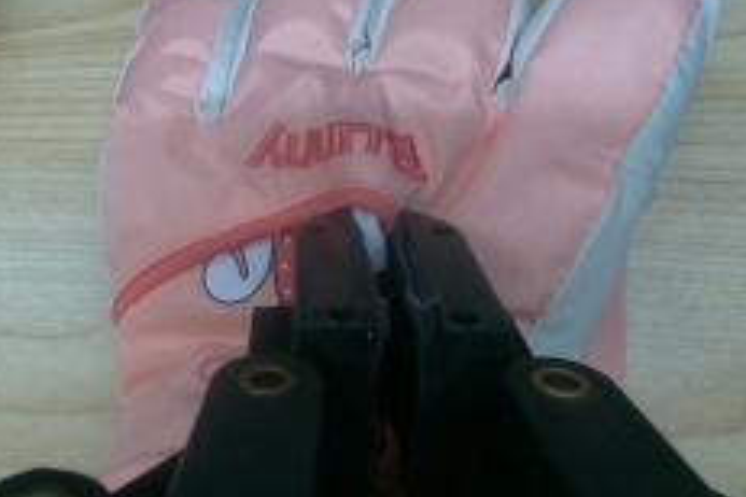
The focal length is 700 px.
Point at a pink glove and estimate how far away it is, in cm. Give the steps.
Pixel: (366, 85)
Edges: (104, 198), (653, 184)
Size in pixels = sqrt((653 - 104)**2 + (198 - 184)**2) = 549 px
True size ~ 9.7 cm
Distance = focal length * true size / size in pixels = 700 * 9.7 / 549 = 12.4 cm
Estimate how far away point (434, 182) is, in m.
0.123
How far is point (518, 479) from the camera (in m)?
0.069
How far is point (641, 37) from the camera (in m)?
0.120
